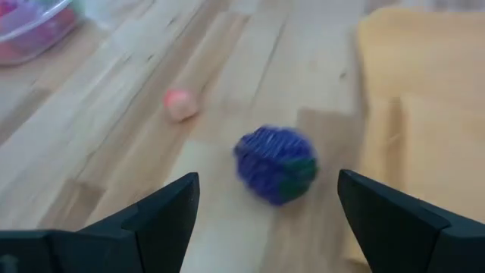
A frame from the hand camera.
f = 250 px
Please report the distance between the lens and the grape at pixel (276, 164). Answer: 0.14 m
Please report the distance between the lens and the pink fruit at pixel (180, 102). Answer: 0.21 m
the grape at pixel (276, 164) how wide Answer: 0.05 m
how far is the grape at pixel (276, 164) from the pink fruit at pixel (180, 102) in real life Answer: 0.11 m
What's the pink fruit at pixel (180, 102)'s width? Answer: 0.03 m
